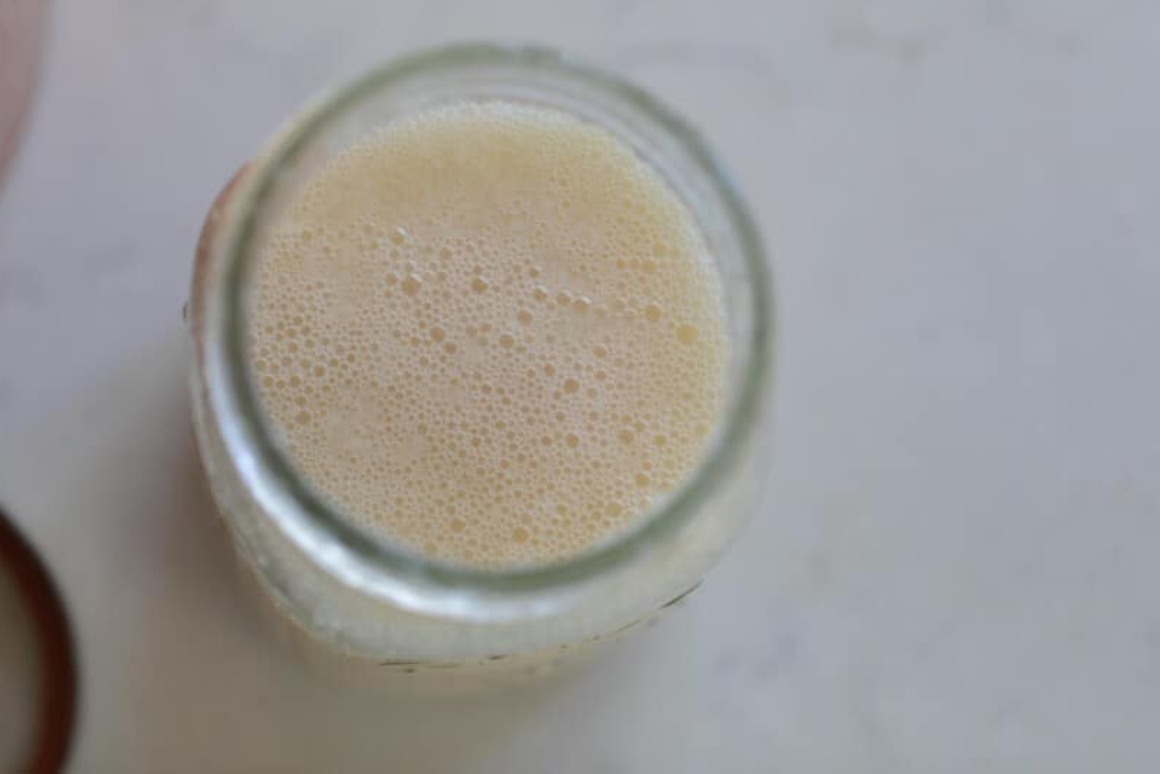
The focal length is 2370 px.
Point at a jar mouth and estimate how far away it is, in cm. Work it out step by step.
Pixel: (262, 436)
Edges: (206, 333), (770, 337)
Span in the image = √((770 − 206)² + (337 − 333)²) = 564 px
Actual span ≈ 7.8 cm
Distance from the camera = focal length × actual span ÷ span in the image = 2370 × 7.8 ÷ 564 = 32.8 cm
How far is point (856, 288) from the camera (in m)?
0.416
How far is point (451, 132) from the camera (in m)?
0.351
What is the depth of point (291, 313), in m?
0.343
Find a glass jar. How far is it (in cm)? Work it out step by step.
Pixel: (384, 575)
Edges: (415, 682), (522, 49)
Span in the image = √((522 − 415)² + (682 − 49)²) = 642 px
Actual span ≈ 9.0 cm
Distance from the camera = focal length × actual span ÷ span in the image = 2370 × 9.0 ÷ 642 = 33.2 cm
